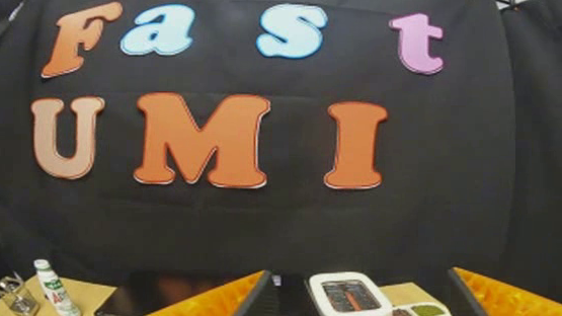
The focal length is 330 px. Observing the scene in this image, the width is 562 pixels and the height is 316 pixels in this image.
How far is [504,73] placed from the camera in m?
0.93

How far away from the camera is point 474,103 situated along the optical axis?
91.8cm

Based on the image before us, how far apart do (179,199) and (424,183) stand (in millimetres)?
700

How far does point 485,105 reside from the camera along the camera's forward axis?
36.31 inches

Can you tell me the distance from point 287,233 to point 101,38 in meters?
0.91

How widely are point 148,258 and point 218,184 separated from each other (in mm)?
343

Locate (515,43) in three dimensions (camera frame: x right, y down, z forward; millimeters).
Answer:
(822, -499, 910)

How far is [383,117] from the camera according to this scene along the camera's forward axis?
35.31 inches

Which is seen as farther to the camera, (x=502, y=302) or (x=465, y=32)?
(x=465, y=32)

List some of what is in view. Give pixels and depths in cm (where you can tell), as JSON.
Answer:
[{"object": "small white bottle", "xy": [56, 290]}, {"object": "clear glass", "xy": [17, 296]}, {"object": "white slot toaster", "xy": [351, 312], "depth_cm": 52.0}]

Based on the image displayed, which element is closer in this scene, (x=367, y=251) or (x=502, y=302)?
(x=502, y=302)

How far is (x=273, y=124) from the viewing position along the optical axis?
89.3cm

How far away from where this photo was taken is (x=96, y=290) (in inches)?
33.42

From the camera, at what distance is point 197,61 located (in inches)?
35.34

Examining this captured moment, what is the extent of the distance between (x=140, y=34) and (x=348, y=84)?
2.203 ft

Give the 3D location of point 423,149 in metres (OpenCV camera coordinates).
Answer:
(0.411, -0.030, 0.897)

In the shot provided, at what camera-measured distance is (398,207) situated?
887 mm
